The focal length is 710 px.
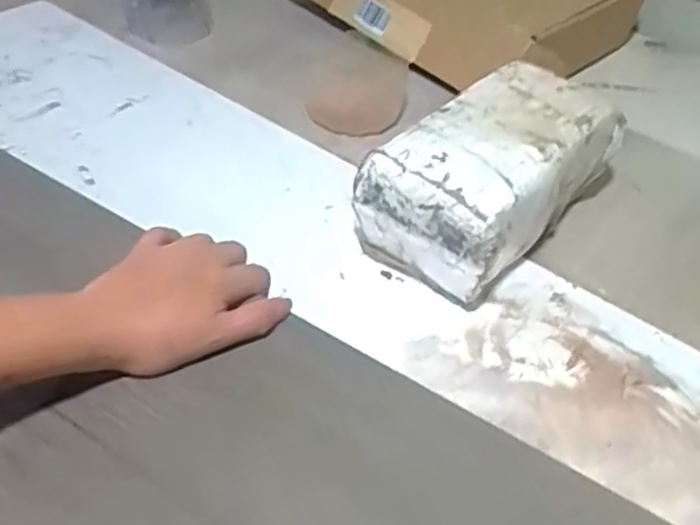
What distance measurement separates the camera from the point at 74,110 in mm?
722

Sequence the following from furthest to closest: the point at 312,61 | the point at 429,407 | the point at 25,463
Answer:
1. the point at 312,61
2. the point at 429,407
3. the point at 25,463

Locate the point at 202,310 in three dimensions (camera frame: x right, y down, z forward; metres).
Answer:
(-0.084, 0.028, 0.406)

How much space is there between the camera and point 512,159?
52.5 cm

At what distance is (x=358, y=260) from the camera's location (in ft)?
1.939

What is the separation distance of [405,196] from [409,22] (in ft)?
1.180

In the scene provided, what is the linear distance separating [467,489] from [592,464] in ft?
0.474

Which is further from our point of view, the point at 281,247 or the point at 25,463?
the point at 281,247

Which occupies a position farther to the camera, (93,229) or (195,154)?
(195,154)

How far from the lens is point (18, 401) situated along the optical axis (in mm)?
374

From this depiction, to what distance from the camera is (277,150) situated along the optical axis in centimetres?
69.4

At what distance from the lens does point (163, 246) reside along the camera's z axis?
459mm

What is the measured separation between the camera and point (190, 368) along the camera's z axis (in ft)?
1.358

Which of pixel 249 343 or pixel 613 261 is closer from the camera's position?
pixel 249 343

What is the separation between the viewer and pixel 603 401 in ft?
1.663

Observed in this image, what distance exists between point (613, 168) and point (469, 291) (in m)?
0.276

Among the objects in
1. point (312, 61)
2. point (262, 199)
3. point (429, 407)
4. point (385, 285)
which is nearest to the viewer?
point (429, 407)

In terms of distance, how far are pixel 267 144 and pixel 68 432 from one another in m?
0.391

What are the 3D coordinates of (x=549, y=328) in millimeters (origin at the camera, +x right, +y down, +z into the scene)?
(156, 52, 554)

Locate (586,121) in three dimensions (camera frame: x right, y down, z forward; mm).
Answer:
(194, -115, 581)

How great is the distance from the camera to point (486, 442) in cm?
39.2

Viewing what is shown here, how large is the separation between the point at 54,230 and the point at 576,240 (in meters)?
0.434

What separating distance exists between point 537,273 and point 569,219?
8.5cm
